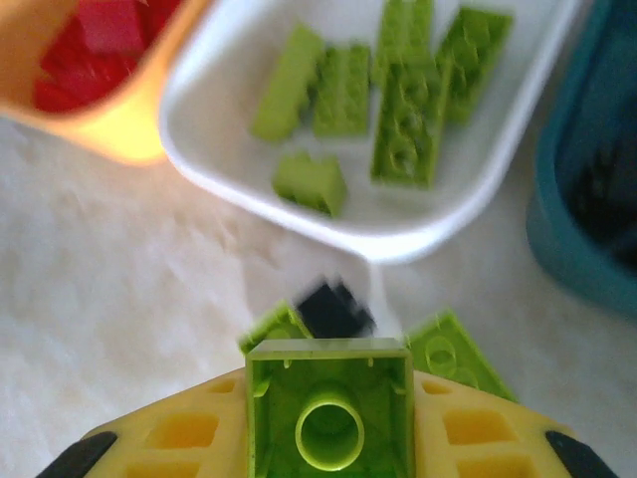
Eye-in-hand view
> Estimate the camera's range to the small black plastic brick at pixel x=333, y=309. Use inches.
around 6.9 in
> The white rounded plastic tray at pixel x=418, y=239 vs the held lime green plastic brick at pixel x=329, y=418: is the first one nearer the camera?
no
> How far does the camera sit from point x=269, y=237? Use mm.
around 228 mm
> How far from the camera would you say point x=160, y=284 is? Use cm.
around 23.4 cm
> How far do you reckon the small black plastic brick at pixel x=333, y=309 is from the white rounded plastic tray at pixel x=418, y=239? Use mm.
around 53 mm
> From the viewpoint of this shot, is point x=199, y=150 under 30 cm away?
yes
